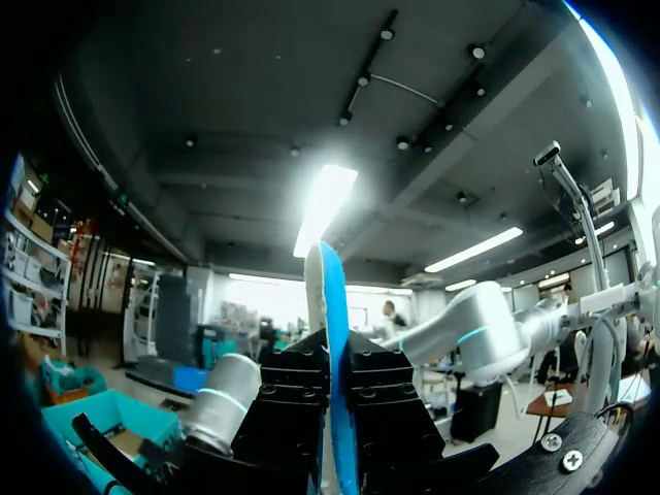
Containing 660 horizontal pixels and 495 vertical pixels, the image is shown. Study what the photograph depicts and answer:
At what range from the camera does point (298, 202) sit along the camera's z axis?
3.707 meters

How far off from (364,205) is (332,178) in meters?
1.568

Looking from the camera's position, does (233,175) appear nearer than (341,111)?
No

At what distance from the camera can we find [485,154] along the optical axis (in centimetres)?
209.1

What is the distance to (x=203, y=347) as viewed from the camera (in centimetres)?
148.1

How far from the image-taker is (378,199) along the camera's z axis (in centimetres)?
319.9

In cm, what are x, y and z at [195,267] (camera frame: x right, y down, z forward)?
(-422.1, 40.7, 554.6)

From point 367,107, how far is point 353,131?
1.236ft

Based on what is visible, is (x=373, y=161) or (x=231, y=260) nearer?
(x=373, y=161)

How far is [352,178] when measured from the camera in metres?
1.831

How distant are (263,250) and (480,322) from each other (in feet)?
19.927

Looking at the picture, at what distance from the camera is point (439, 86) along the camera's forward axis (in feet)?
4.569

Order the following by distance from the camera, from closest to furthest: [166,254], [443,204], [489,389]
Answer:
[489,389] → [443,204] → [166,254]

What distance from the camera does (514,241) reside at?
3.865 metres

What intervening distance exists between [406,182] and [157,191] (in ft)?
13.279

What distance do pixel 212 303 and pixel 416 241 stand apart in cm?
570.4

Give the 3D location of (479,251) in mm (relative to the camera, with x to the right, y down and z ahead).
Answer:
(2629, -54, 3413)

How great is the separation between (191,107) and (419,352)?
114.83 inches

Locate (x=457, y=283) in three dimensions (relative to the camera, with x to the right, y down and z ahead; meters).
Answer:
(3.723, 0.895, 5.957)

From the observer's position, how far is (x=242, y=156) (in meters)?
2.553

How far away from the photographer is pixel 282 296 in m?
5.939

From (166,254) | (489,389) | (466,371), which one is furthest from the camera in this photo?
(166,254)
